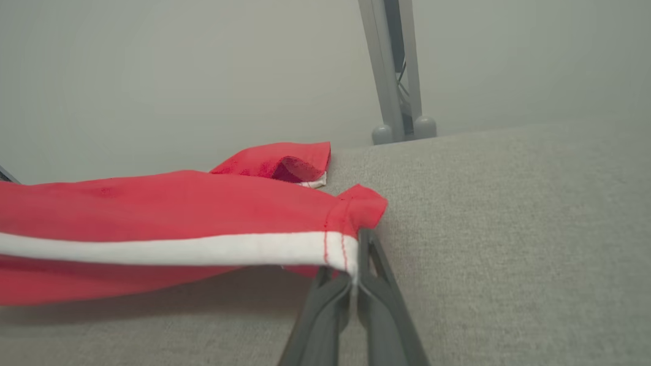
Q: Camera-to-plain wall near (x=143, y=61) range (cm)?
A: about 56.9 centimeters
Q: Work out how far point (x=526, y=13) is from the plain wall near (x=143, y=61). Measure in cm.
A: about 60.9 centimeters
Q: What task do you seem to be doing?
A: Handling or folding a garment.
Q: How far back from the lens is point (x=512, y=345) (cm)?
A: about 12.5 centimeters
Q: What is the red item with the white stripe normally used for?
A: It looks like a piece of clothing, which is normally worn on the body.
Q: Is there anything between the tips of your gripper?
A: Yes, an edge of fabric.
